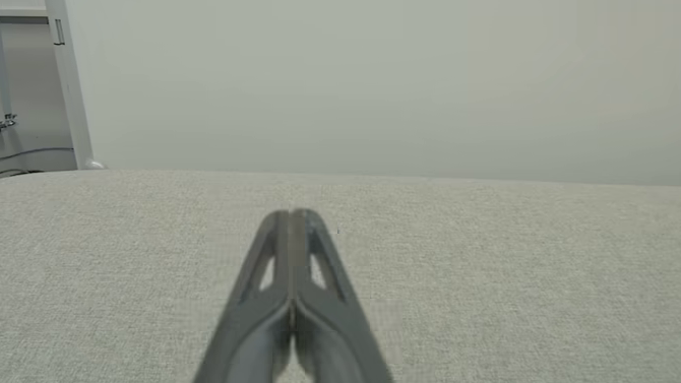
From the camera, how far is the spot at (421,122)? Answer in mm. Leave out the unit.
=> 700
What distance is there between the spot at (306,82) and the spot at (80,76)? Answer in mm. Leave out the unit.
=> 325
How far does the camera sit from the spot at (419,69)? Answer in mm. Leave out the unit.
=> 663
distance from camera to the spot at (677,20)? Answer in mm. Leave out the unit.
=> 637
